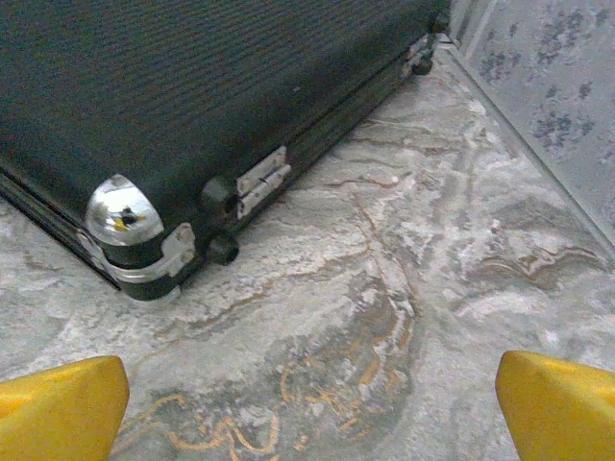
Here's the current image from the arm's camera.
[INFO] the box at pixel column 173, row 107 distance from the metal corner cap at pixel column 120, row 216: 52mm.
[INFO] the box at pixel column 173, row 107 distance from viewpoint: 140mm.
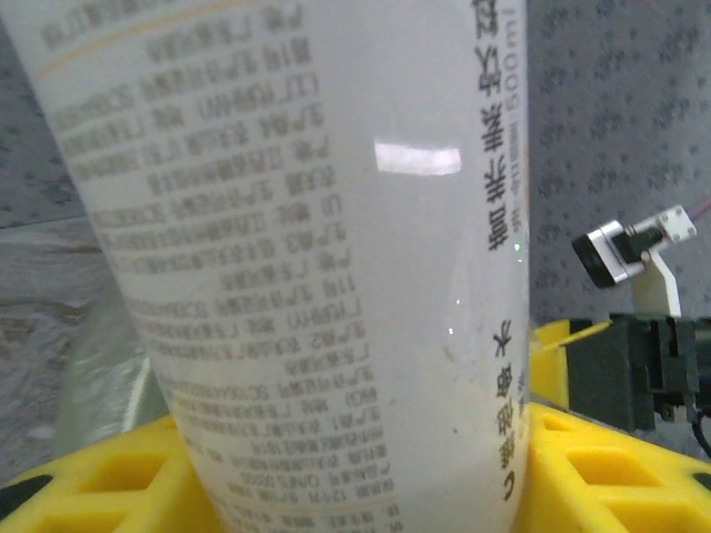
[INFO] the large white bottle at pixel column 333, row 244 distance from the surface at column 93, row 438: 188mm.
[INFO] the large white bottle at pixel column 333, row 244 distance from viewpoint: 50mm.
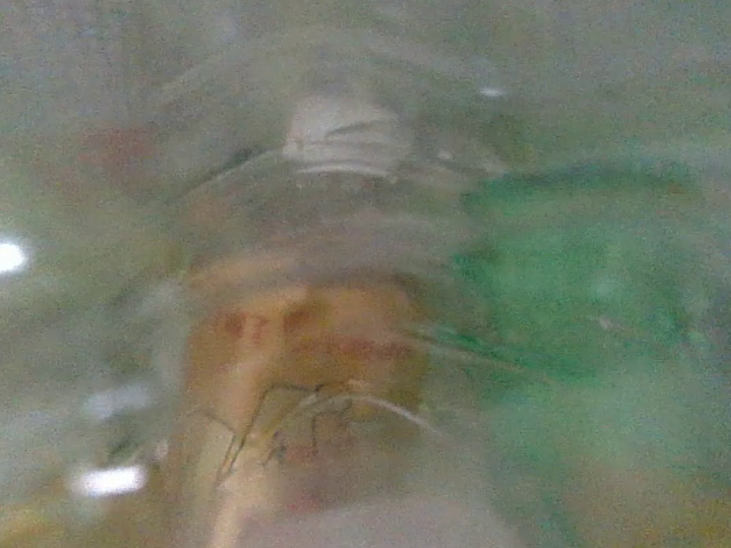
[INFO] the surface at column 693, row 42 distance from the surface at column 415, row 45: 85mm.
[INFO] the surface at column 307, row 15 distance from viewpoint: 175mm.
